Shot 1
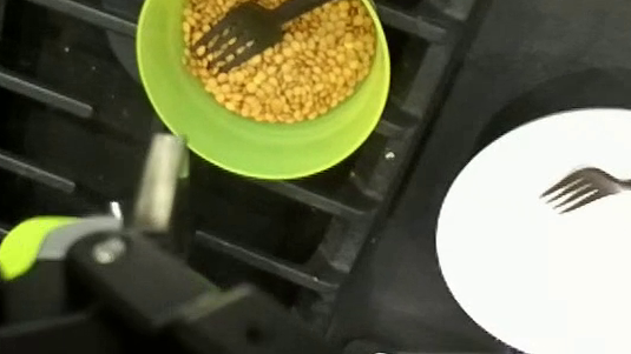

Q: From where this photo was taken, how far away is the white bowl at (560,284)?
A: Roughly 564 mm from the viewpoint.
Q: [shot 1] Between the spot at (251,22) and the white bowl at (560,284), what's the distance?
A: Just about 277 mm.
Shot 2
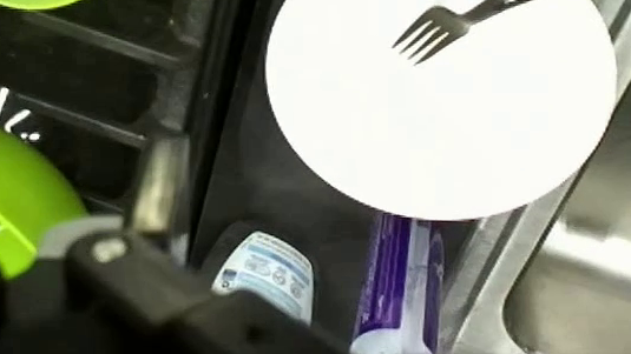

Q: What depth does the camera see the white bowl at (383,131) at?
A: 512 mm from the camera.
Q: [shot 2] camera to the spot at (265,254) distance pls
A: It's 613 mm away.
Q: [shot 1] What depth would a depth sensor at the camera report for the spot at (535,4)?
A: Around 503 mm.
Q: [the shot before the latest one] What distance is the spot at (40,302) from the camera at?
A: That's 113 mm.
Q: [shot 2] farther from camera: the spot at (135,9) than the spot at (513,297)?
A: No
